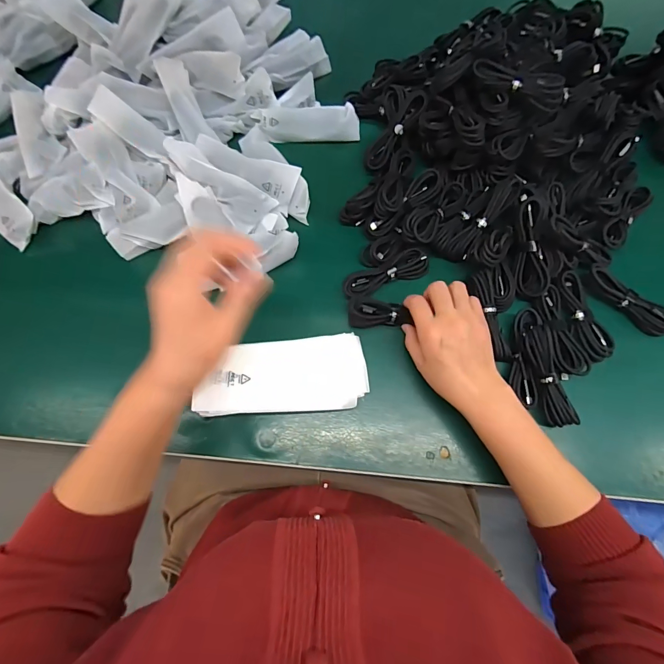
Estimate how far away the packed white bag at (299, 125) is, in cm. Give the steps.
Endpoints: (258, 126), (359, 121)
Physical span ≈ 14.5 cm
Span in pixels = sqrt((359 - 258)^2 + (126 - 121)^2) = 101 px
Focal length ≈ 350 px
Depth = focal length * physical span / span in pixels = 350 * 14.5 / 101 = 50.2 cm
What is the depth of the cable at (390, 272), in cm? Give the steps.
Endpoints: (343, 291), (428, 257)
Physical span ≈ 11.4 cm
Span in pixels = sqrt((428 - 343)^2 + (291 - 257)^2) = 92 px
Depth = focal length * physical span / span in pixels = 350 * 11.4 / 92 = 43.4 cm
